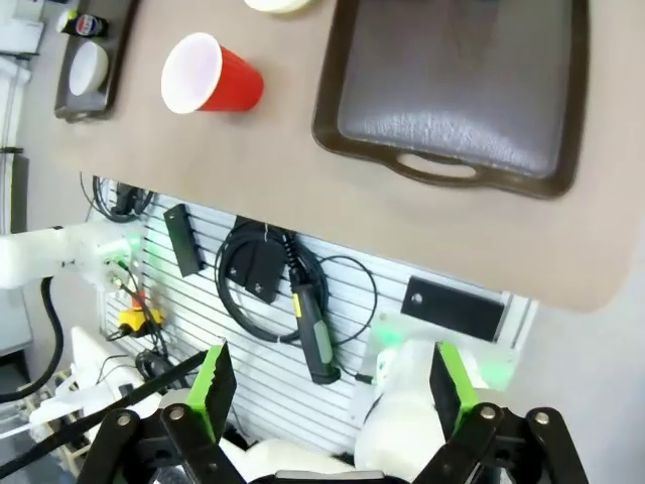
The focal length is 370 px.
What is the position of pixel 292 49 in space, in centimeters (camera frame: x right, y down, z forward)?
(-4.5, -25.6, 42.0)

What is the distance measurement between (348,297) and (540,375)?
39.71 inches

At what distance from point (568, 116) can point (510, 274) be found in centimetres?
18.0

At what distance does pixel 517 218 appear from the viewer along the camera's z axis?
1.131 feet

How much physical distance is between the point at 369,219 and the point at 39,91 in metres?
3.578

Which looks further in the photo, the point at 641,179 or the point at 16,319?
the point at 16,319

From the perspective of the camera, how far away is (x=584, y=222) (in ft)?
1.028

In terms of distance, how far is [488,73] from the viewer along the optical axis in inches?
12.89

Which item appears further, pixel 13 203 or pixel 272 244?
pixel 13 203

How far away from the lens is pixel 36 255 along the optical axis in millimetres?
594

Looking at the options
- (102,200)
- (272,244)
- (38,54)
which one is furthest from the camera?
(38,54)

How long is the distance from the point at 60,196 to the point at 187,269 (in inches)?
94.80

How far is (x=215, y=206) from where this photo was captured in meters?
0.511

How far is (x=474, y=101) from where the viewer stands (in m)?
0.340

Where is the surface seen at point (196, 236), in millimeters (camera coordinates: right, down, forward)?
(-278, -29, 739)

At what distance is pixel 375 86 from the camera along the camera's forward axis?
1.254 feet

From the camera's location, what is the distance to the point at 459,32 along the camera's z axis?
13.00 inches

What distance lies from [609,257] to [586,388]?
1.145m

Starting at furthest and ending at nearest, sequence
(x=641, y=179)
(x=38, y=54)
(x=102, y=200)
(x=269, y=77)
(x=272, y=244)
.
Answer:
(x=38, y=54) > (x=102, y=200) > (x=272, y=244) > (x=269, y=77) > (x=641, y=179)

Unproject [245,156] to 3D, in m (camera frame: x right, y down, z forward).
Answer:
(-0.111, -0.126, 0.474)

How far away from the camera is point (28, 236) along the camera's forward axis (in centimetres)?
58.8

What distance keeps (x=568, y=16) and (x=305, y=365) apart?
0.679 metres

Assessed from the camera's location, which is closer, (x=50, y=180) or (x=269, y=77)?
(x=269, y=77)
